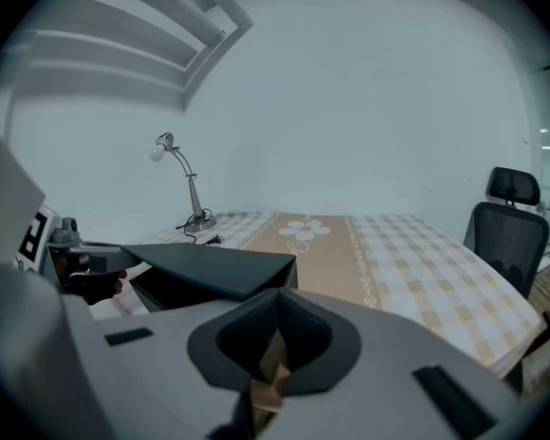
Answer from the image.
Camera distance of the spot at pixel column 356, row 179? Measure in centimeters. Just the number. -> 53.6
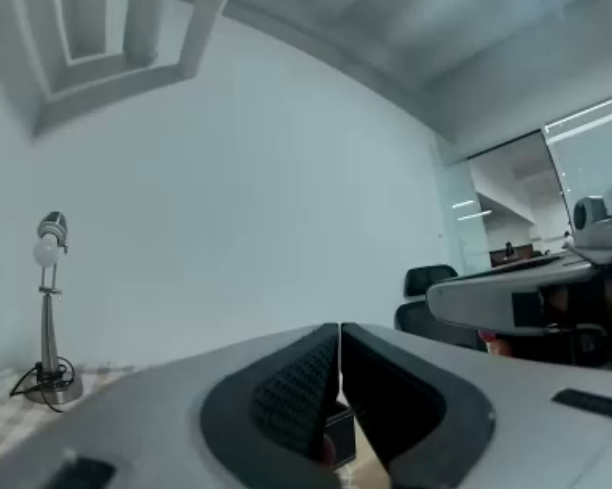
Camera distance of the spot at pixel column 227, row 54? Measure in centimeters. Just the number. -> 94.4
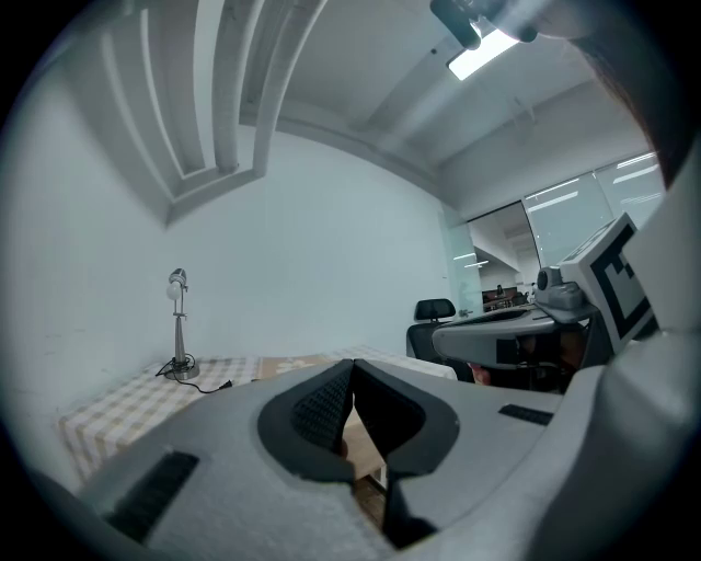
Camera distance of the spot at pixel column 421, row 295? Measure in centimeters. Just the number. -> 143.4
